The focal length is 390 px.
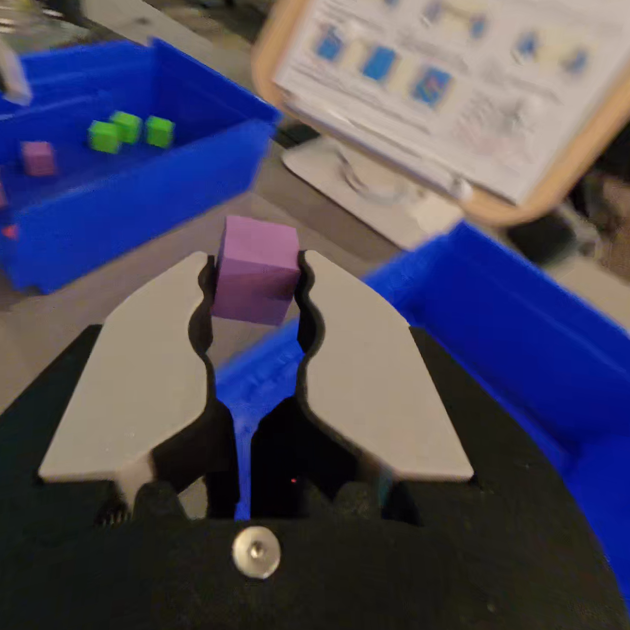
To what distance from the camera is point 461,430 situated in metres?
0.077

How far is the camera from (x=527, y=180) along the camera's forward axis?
14.83 inches

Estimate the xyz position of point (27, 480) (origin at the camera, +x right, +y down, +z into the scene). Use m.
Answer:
(-0.046, 0.026, 0.057)

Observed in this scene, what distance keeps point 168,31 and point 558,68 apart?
774mm

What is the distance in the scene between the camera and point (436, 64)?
37.6cm

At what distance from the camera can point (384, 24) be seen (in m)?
0.379

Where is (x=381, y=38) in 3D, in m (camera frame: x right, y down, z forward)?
(0.061, -0.280, 0.382)

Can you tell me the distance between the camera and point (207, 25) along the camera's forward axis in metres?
2.690

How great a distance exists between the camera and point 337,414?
0.076m

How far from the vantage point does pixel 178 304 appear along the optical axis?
0.096 metres

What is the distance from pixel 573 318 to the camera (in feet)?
1.114

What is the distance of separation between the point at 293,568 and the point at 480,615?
0.022m

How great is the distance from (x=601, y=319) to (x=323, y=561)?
346 millimetres

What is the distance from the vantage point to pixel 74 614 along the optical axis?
0.143 ft

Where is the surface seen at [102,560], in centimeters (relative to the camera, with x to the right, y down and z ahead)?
(-2.7, 3.0, 4.8)

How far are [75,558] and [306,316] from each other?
0.227 feet
